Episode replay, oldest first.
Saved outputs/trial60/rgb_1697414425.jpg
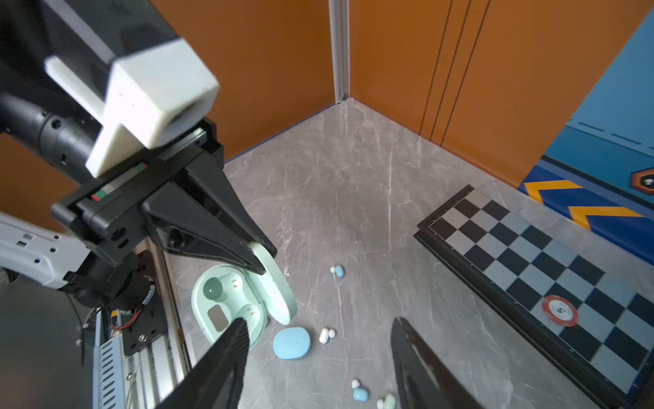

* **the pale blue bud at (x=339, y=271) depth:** 43.6cm
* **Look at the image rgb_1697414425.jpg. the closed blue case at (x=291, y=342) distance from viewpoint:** 36.2cm
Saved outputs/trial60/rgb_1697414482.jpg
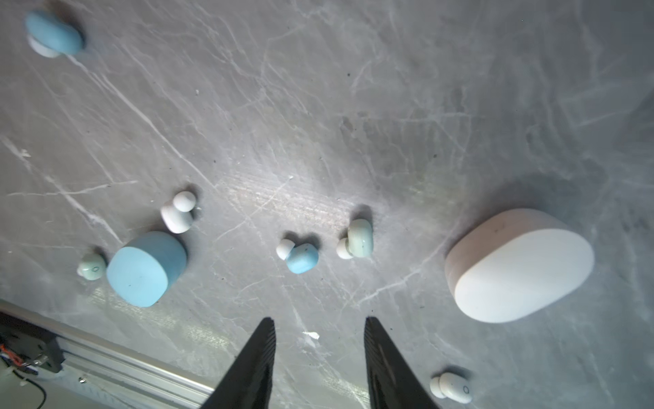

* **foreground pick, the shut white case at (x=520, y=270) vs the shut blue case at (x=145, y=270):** the shut white case
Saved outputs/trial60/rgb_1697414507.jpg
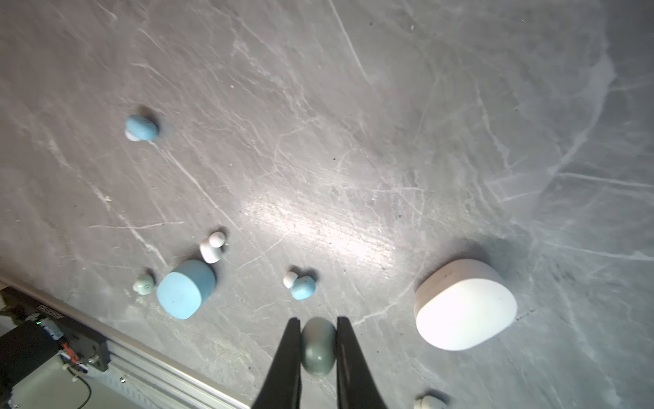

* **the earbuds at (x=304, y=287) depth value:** 18.1cm
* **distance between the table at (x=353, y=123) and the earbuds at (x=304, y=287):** 12.1cm
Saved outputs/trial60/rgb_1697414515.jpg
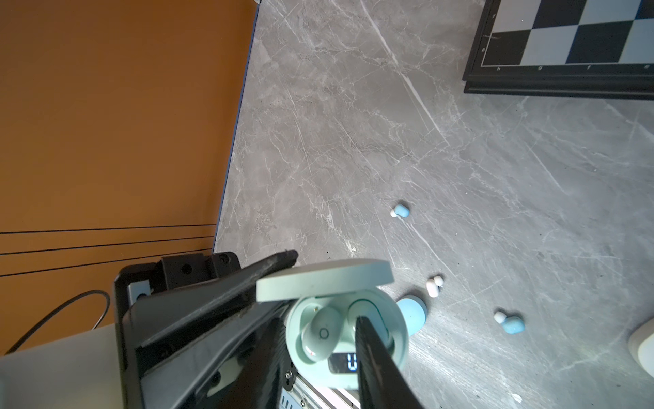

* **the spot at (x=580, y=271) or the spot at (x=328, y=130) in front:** the spot at (x=580, y=271)
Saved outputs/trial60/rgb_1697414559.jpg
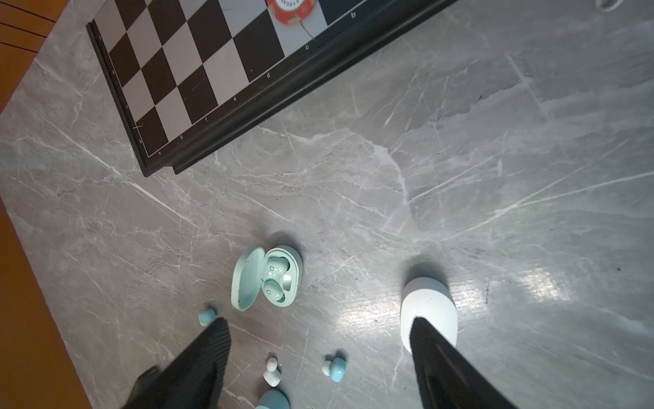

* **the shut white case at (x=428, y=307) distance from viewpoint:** 17.4cm
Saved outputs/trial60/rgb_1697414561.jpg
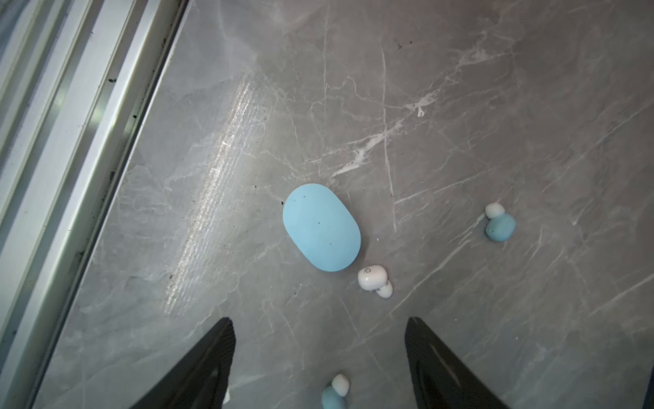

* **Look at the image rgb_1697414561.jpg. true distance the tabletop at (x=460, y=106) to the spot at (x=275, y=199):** 16.5cm
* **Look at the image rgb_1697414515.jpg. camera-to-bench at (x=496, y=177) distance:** 28.5cm
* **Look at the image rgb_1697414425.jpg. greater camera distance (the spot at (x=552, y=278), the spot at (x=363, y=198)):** the spot at (x=363, y=198)
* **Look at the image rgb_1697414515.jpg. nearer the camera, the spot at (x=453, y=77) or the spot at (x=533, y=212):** the spot at (x=533, y=212)
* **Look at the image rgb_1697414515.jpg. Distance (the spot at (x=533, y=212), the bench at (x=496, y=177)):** 5.2cm
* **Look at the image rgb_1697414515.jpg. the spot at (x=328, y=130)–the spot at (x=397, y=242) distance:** 22.5cm
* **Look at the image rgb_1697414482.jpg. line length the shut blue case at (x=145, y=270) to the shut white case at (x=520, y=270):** 21.4cm
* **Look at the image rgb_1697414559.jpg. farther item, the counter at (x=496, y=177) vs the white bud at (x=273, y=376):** the white bud
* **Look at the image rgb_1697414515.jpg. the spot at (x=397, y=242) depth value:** 35.0cm
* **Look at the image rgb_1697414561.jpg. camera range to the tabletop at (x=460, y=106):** 18.7cm
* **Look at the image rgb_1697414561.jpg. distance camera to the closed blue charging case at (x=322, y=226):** 15.0cm
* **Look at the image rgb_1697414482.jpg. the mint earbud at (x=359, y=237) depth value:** 12.7cm
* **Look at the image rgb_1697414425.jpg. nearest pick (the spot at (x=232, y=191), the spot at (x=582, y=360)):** the spot at (x=232, y=191)
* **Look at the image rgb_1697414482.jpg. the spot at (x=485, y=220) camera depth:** 12.4cm
